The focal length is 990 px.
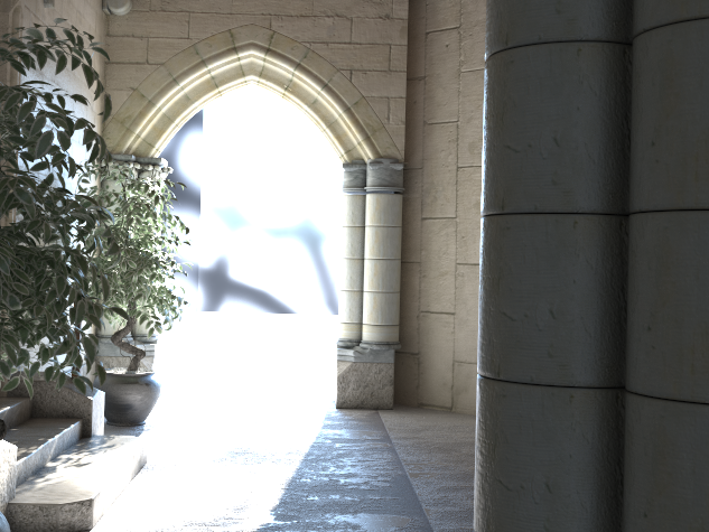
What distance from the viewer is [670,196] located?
48.1 inches

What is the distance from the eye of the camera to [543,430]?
1337 millimetres

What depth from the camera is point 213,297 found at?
346 inches

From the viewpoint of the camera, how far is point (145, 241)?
234 inches

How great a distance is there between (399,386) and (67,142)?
5.04 m

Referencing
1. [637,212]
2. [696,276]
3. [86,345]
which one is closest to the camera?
[696,276]

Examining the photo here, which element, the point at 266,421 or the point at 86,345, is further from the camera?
the point at 266,421

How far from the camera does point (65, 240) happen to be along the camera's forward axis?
2991mm

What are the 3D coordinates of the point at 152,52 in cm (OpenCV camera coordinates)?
(-142, -150, 693)

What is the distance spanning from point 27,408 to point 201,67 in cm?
304

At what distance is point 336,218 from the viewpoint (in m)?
8.86

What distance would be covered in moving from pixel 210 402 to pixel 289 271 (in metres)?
2.03

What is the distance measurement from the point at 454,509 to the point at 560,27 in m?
3.07

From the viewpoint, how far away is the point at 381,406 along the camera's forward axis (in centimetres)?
697

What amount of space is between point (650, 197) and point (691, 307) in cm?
15

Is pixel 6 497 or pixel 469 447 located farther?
pixel 469 447

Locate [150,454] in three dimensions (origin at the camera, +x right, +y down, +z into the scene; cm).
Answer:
(-104, 96, 509)

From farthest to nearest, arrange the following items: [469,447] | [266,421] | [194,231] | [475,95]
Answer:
[194,231] → [475,95] → [266,421] → [469,447]

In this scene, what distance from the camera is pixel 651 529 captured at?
124 centimetres

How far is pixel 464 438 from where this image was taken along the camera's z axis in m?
5.86

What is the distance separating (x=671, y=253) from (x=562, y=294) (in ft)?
0.54

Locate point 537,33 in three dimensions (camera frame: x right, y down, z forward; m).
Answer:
(0.25, -0.32, 1.35)

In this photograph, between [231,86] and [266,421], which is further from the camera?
[231,86]
